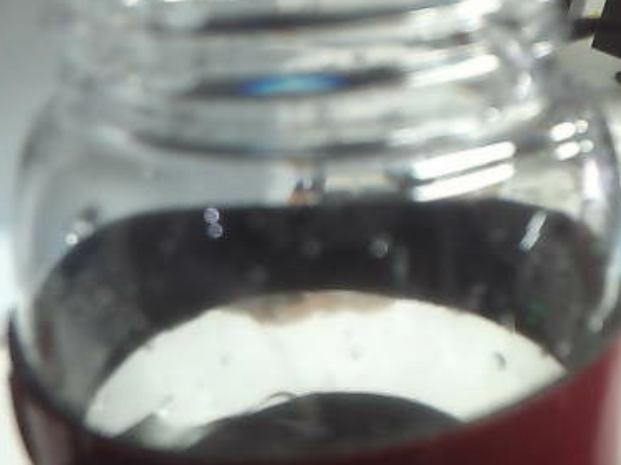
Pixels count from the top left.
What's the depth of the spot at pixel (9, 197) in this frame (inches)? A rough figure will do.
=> 12
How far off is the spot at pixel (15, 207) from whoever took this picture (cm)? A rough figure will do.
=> 31
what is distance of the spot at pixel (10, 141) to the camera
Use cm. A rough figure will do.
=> 29
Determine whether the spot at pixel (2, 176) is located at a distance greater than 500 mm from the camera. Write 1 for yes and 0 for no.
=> 0
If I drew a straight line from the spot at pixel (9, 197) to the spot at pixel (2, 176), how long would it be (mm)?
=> 12
